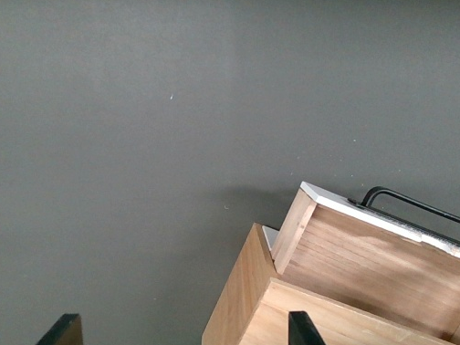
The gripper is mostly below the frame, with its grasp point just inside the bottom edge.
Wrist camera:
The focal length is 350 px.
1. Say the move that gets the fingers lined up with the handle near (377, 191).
8.8 in right, 2.0 in up.
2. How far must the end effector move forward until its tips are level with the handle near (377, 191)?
Approx. 11.3 in.
